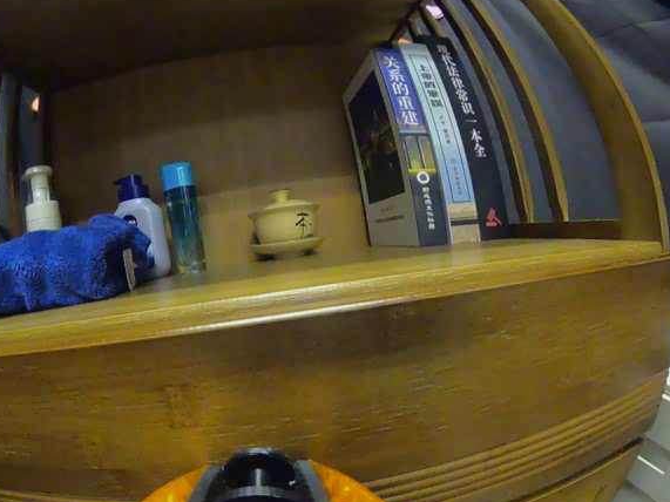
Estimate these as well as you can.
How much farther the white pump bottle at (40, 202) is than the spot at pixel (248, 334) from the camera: 0.251m.
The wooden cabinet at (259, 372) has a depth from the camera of 0.126m.
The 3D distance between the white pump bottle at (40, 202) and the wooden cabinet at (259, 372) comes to 0.447m.
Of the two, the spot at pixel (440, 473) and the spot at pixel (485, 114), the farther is the spot at pixel (485, 114).
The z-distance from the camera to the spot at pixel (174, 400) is 0.120m.
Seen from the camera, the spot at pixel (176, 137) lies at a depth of 0.494m.
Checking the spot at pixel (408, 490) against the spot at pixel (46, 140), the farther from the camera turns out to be the spot at pixel (46, 140).
